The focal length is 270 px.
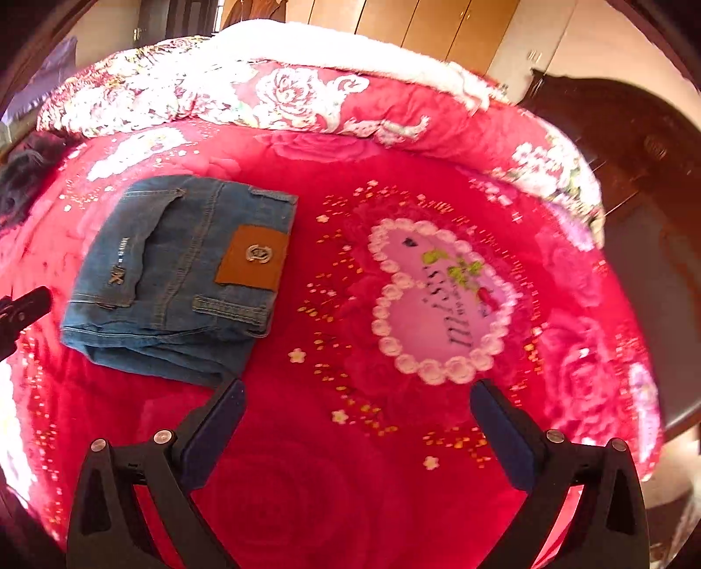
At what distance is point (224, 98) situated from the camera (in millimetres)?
383

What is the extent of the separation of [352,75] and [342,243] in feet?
1.245

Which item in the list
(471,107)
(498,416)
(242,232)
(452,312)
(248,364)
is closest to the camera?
(498,416)

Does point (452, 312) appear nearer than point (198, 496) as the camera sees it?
No

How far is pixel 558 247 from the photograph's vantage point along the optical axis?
1.608ft

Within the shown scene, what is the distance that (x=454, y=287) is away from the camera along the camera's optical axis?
1.053ft

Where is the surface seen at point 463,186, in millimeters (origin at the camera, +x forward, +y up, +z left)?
(502, 242, -224)

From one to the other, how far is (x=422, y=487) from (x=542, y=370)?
221 millimetres

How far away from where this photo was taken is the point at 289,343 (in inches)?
9.17

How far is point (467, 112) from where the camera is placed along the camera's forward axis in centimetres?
42.4

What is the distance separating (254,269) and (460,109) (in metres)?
0.519

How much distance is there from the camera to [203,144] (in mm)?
385

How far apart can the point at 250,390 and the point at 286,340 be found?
56mm

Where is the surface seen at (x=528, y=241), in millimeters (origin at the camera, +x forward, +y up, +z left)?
(455, 120, -345)

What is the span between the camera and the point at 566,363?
303mm

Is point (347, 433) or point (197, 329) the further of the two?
point (347, 433)

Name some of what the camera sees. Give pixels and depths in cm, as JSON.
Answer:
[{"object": "blue jeans", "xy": [175, 272], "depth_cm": 19.0}]

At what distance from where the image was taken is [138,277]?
0.173 m
